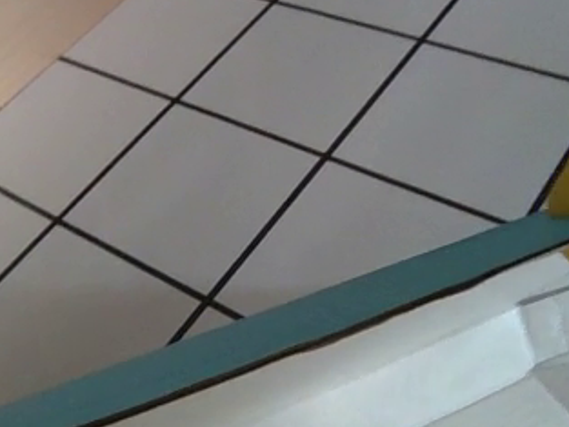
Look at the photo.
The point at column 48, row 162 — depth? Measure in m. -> That's 0.393 meters.
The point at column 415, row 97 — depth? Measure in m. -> That's 0.390 meters.
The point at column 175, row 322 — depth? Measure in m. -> That's 0.315 meters.
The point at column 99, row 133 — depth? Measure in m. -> That's 0.403 meters.
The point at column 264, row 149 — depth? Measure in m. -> That's 0.378 meters.
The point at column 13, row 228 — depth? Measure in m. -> That's 0.364 meters.
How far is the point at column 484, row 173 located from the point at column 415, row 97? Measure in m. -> Approximately 0.063 meters.
